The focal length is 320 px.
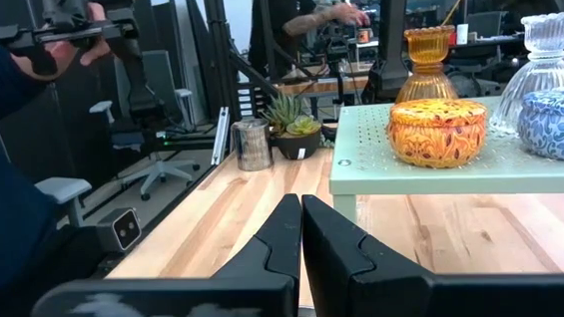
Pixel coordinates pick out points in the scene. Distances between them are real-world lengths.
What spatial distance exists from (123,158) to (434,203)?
282.5 centimetres

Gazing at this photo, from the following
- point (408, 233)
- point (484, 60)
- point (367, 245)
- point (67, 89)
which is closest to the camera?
point (367, 245)

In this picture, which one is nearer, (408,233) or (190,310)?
(190,310)

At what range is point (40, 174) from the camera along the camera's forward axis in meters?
2.045

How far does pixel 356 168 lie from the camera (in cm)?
23.3

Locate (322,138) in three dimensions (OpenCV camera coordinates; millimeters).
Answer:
(92, -46, 731)

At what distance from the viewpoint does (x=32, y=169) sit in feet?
6.542

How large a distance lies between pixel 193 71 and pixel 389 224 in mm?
3462

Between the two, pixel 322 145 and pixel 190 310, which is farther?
pixel 322 145

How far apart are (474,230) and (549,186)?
0.223 meters

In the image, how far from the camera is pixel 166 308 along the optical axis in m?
0.033

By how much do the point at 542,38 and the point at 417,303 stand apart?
0.310 metres

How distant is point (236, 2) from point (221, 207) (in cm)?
262.7

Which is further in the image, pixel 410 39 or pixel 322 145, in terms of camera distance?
pixel 322 145

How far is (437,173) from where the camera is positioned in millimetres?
210

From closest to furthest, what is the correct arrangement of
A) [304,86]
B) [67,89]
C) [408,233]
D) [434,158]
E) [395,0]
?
[434,158]
[408,233]
[395,0]
[304,86]
[67,89]

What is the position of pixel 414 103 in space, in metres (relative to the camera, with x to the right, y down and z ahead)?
(0.097, -0.040, 0.235)

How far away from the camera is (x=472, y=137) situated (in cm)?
20.1

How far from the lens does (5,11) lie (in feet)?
5.973

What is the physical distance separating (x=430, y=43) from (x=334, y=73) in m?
1.360

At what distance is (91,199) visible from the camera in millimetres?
2435

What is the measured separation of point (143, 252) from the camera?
1.396 feet

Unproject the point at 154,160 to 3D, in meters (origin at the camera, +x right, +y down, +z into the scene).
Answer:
(-1.110, 0.022, 2.788)
